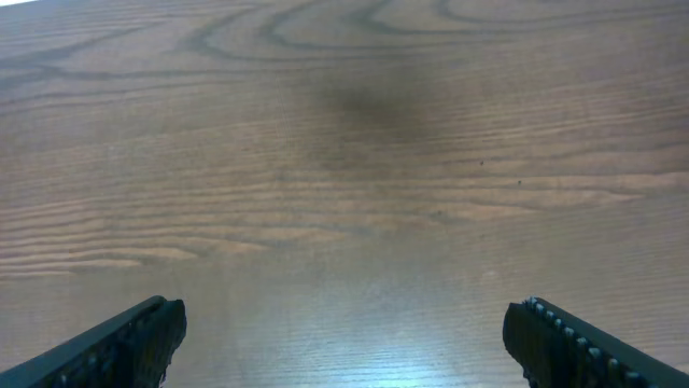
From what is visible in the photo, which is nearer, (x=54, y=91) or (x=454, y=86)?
(x=454, y=86)

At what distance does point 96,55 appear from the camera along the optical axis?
0.42 m

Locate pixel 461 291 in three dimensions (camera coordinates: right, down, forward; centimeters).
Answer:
(11.0, 9.3, 33.5)

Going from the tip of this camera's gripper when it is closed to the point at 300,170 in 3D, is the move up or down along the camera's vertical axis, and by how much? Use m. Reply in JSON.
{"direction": "up", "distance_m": 0.059}

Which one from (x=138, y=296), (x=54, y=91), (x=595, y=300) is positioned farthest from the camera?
(x=54, y=91)

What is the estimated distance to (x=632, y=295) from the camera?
12.70 inches

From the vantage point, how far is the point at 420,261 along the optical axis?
1.126ft

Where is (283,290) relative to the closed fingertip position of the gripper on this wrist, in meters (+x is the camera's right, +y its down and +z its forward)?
(-0.062, 0.062, 0.252)

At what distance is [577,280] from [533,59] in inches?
9.21

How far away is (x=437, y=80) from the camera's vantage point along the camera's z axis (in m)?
0.38

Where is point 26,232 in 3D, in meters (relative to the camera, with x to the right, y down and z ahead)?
(-0.352, 0.042, 0.380)

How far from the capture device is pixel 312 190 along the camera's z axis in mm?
366

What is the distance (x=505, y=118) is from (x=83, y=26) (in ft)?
1.69

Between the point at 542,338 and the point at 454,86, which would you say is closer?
the point at 542,338

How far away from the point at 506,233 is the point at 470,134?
107 mm

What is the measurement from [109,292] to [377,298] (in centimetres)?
27.7

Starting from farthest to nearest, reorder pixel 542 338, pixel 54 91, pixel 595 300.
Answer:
1. pixel 54 91
2. pixel 595 300
3. pixel 542 338

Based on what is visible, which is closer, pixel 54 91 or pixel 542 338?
pixel 542 338

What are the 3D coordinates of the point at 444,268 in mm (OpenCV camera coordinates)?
(94, 72, 340)

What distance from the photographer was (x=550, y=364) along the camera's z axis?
0.266 feet

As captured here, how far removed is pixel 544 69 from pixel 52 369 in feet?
1.45

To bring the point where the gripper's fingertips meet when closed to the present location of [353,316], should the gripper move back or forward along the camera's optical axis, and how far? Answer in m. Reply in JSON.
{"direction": "forward", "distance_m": 0.242}

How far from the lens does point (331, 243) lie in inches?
13.90

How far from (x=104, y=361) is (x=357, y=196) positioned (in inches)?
11.77

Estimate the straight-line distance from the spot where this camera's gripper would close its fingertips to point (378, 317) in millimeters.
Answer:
256

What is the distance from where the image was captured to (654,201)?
0.34m

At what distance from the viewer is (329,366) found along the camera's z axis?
330mm
